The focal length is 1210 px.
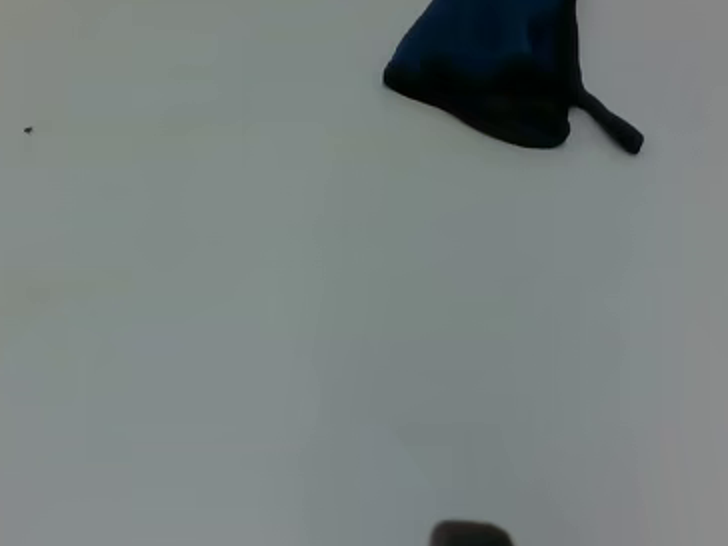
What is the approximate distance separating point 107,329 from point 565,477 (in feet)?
0.68

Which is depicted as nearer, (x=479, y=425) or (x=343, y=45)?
(x=479, y=425)

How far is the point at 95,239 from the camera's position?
0.56m

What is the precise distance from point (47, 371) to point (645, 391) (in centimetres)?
26.0

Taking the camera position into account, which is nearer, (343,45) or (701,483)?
(701,483)

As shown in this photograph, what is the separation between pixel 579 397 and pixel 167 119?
0.791 ft

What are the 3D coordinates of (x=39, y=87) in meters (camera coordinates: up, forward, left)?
(0.095, 0.610, 0.166)

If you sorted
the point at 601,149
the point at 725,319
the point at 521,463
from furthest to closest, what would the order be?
the point at 601,149 → the point at 725,319 → the point at 521,463

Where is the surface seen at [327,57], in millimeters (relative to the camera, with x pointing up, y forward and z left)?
(113, 636, 19)

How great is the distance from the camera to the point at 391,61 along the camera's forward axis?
631 mm

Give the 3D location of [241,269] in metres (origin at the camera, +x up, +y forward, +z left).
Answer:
(0.002, 0.560, 0.057)

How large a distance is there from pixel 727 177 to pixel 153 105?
0.930 ft

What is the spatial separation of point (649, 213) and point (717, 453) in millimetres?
124

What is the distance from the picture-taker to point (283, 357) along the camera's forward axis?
53.6 cm

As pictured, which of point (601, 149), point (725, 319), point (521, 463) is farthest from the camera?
point (601, 149)

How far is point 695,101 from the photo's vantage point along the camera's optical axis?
63.8 cm

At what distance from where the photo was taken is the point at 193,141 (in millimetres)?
599

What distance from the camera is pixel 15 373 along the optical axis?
521 millimetres

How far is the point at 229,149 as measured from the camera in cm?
59.8

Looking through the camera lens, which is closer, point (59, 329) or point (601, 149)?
point (59, 329)

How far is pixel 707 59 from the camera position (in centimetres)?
65.4

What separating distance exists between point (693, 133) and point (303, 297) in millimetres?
218

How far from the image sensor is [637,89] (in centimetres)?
63.9
